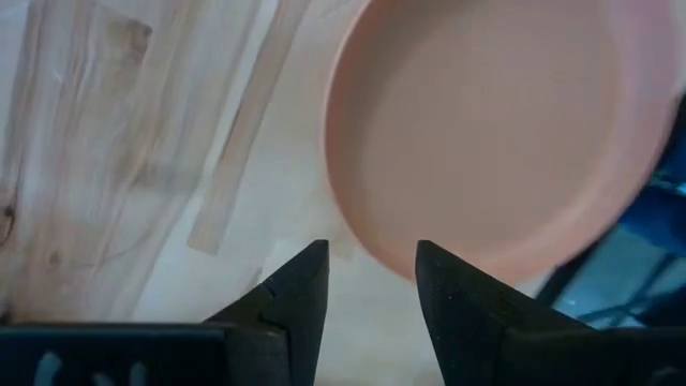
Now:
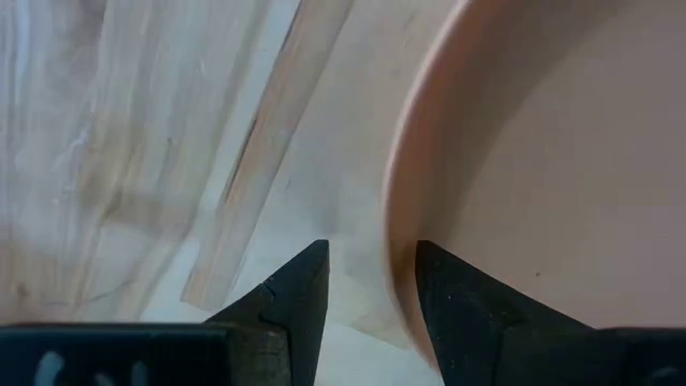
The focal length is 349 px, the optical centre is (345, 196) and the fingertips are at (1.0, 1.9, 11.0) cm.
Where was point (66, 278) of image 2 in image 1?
[95, 241]
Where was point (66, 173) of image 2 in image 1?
[107, 153]
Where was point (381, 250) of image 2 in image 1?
[327, 188]
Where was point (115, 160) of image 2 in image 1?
[144, 143]
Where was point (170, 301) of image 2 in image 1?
[179, 247]
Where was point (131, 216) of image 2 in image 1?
[152, 182]
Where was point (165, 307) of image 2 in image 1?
[175, 252]
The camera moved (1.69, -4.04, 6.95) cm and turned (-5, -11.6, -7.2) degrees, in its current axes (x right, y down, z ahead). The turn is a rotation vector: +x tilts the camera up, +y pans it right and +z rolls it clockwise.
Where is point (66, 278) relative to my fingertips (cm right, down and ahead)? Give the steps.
Same point in image 1: (95, 241)
Lens distortion: small
With the camera's turn undone = (95, 241) rotated by (5, 11.6, 7.2) degrees = (189, 183)
Disparity in x = 189 - 66 = 123 px
Pixels from centre = 189 - 345 = -156 px
Depth = (focal length * move right - pixels from centre * move ahead) / disparity = (349 * 1.69 - (-156) * 6.95) / 123 = (589.81 - (-1084.2)) / 123 = 1674.01 / 123 = 13.6 cm
Right of the camera = (x - centre x) * depth / focal length = (66 - 345) * 13.6 / 349 = -10.9 cm
Down from the camera = (y - centre y) * depth / focal length = (278 - 196) * 13.6 / 349 = 3.2 cm
From the fingertips = (right, down, depth) - fingertips = (-10.9, 3.2, 13.6) - (1.0, 1.9, 11.0) = (-11.9, 1.3, 2.6) cm
If I closed now, would that point be between the fingertips? no
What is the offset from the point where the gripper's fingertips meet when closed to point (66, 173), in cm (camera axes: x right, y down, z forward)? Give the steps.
Same point in image 1: (107, 153)
Lens distortion: small
With the camera's turn undone = (107, 153) rotated by (5, 11.6, 7.2) degrees = (204, 105)
Disparity in x = 204 - 66 = 138 px
Pixels from centre = 204 - 345 = -141 px
Depth = (focal length * move right - pixels from centre * move ahead) / disparity = (349 * 1.69 - (-141) * 6.95) / 138 = (589.81 - (-979.95)) / 138 = 1569.76 / 138 = 11.4 cm
Right of the camera = (x - centre x) * depth / focal length = (66 - 345) * 11.4 / 349 = -9.1 cm
Down from the camera = (y - centre y) * depth / focal length = (173 - 196) * 11.4 / 349 = -0.8 cm
From the fingertips = (right, down, depth) - fingertips = (-9.1, -0.8, 11.4) - (1.0, 1.9, 11.0) = (-10.1, -2.7, 0.4) cm
If I closed now, would that point be between the fingertips? no
